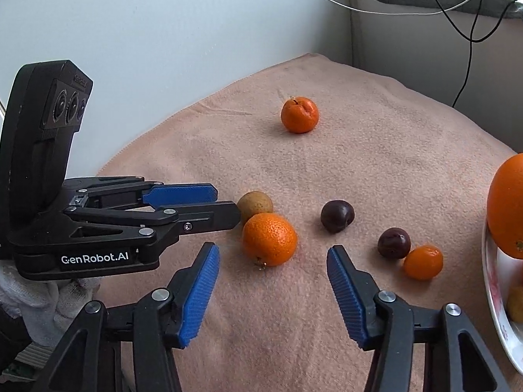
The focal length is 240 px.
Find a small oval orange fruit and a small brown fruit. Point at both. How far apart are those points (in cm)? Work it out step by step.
Small oval orange fruit: pixel (268, 238), depth ≈ 14.6 cm
Small brown fruit: pixel (255, 203), depth ≈ 17.7 cm
Difference across the image ≈ 2.2 cm
Depth difference = 17.7 − 14.6 = 3.1 cm
Distance = √(difference across the image² + depth difference²) = √(2.2² + 3.1²) = 3.8 cm
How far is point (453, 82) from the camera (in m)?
0.309
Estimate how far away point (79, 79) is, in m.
0.105
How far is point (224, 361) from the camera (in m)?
0.122
